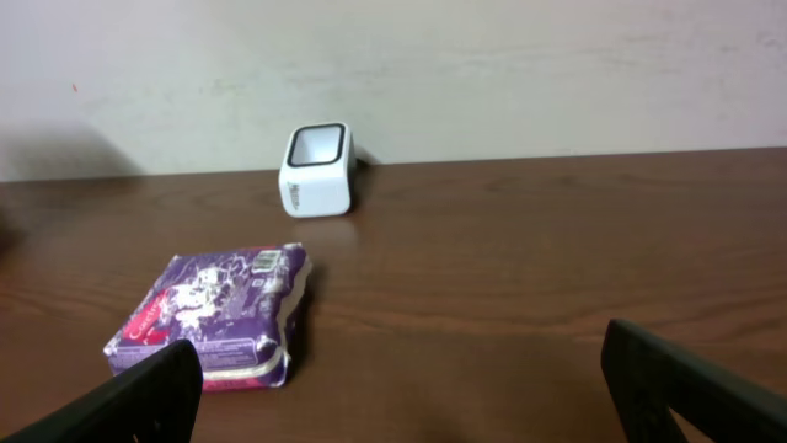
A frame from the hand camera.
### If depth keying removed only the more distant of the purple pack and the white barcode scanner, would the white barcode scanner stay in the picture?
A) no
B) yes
A) no

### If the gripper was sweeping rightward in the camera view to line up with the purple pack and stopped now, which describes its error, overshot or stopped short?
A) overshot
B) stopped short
A) overshot

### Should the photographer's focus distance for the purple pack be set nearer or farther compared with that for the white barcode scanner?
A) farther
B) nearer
B) nearer

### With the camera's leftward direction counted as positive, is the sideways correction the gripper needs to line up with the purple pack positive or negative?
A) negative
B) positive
B) positive

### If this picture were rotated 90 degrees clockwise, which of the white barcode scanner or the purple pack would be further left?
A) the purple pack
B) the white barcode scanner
A) the purple pack

